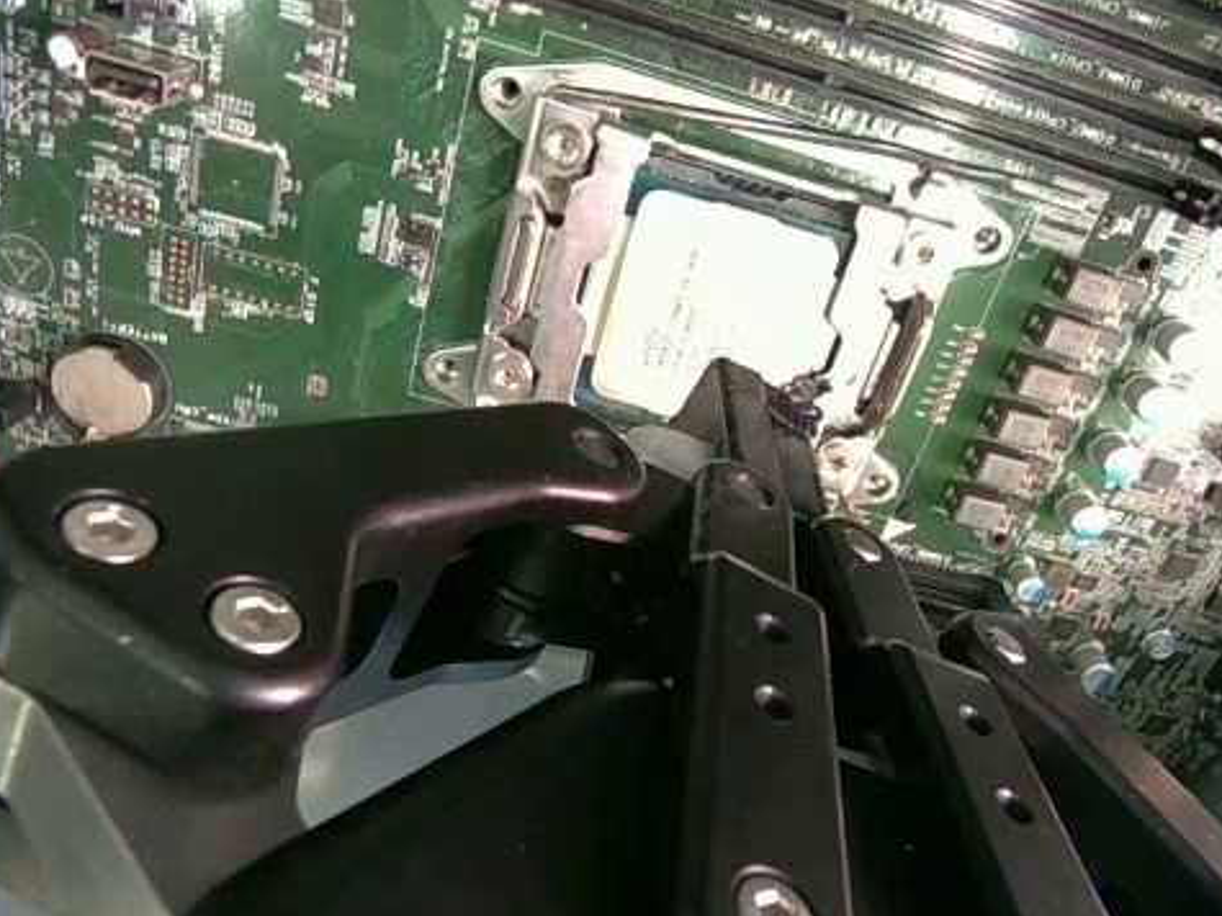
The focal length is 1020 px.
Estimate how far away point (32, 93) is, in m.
0.182
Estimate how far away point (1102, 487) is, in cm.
22.1
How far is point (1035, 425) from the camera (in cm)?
20.8
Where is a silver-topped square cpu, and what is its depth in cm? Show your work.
Position in the image: (708, 310)
Endpoints: (606, 281), (829, 351)
Size in the image = √((829 - 606)² + (351 - 281)²) = 234 px
Physical size ≈ 4.5 cm
Distance from the camera = focal length · physical size / size in the image = 1020 · 4.5 / 234 = 19.6 cm
